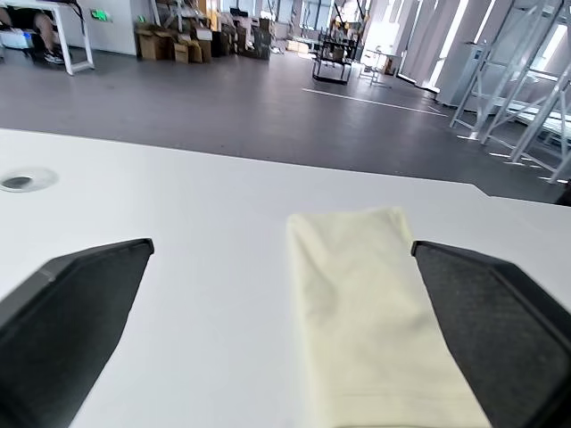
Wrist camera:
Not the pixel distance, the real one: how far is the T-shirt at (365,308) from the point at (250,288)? 11.4 centimeters.
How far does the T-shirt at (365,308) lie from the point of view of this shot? 26.6 centimeters.
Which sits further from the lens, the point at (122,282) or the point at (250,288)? The point at (250,288).
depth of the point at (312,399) 19.3 centimeters.
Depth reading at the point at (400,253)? 34.6 centimeters.
